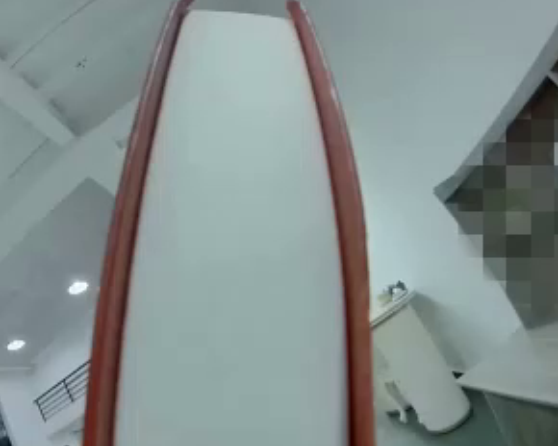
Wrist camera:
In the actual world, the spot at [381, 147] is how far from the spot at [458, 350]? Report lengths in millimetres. 1342mm
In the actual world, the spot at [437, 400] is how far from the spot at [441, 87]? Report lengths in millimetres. 1557mm
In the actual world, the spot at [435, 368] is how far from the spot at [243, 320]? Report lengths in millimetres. 1900mm
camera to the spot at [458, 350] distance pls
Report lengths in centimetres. 170.4cm
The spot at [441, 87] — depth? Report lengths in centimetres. 101.7cm
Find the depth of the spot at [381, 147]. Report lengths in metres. 1.538m
